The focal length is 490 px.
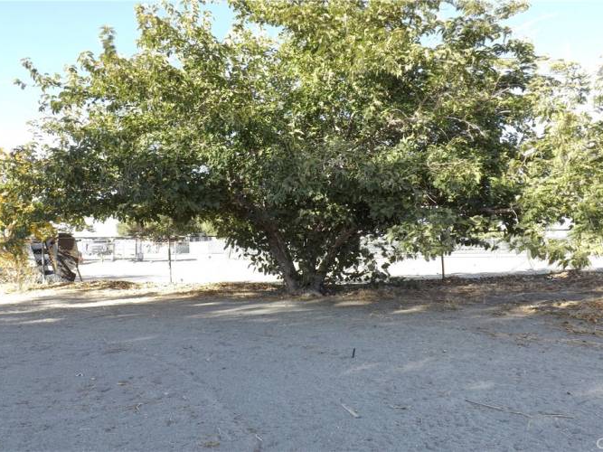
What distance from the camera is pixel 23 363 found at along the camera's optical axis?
529 cm

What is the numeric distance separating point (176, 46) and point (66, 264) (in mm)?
9837

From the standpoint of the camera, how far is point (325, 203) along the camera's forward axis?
9.75 meters

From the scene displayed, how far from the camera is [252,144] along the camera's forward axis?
27.7ft

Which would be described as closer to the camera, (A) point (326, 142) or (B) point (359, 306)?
(A) point (326, 142)

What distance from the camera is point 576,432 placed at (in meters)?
3.31

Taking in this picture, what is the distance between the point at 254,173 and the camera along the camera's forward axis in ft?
28.8

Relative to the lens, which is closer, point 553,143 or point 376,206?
point 553,143

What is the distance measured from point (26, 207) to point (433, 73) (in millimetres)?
8777

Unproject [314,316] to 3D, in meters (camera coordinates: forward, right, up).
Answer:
(8.36, 0.22, -1.56)

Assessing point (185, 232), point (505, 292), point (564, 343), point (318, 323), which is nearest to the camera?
point (564, 343)

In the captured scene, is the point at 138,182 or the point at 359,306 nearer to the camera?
the point at 138,182

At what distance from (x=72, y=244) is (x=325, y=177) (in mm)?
11510

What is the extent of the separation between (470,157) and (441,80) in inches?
53.7

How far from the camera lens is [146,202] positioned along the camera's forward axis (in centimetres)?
838

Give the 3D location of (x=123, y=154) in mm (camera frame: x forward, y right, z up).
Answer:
(8046, -2937, 1186)

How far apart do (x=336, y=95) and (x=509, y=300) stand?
5.58 meters

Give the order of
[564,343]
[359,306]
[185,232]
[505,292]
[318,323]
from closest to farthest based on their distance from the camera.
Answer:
[564,343]
[318,323]
[359,306]
[505,292]
[185,232]

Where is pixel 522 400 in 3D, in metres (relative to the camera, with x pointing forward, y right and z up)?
(3.94, 1.80, -1.43)

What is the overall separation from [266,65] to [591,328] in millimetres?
7048

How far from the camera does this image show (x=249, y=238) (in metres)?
12.0

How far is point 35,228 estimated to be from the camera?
12.6 metres

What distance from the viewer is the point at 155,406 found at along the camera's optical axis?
389 centimetres
